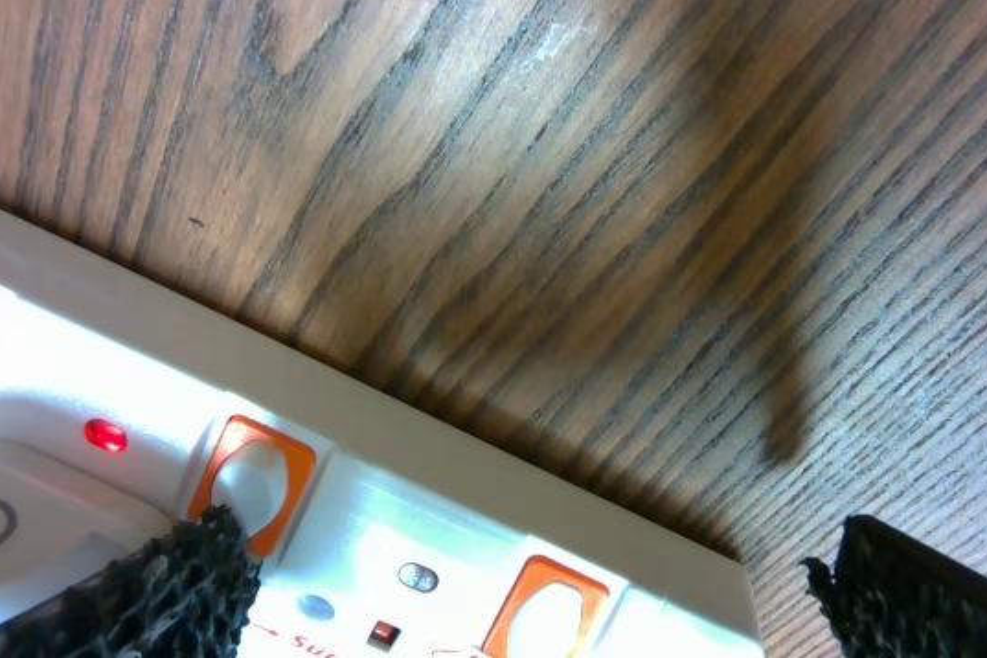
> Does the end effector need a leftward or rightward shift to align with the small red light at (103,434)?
left
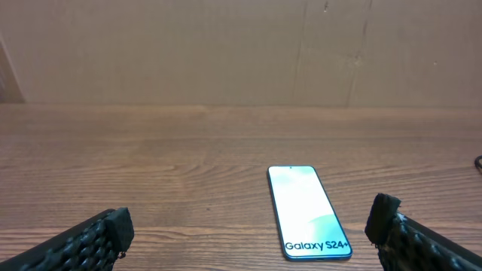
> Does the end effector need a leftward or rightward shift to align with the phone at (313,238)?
right
